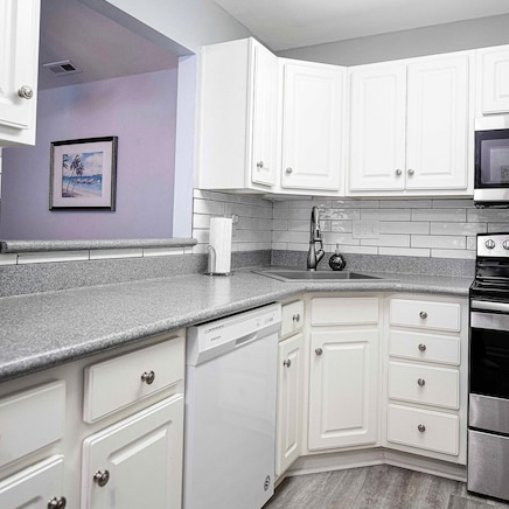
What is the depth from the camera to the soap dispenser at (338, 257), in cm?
300.8
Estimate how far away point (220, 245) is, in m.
2.537
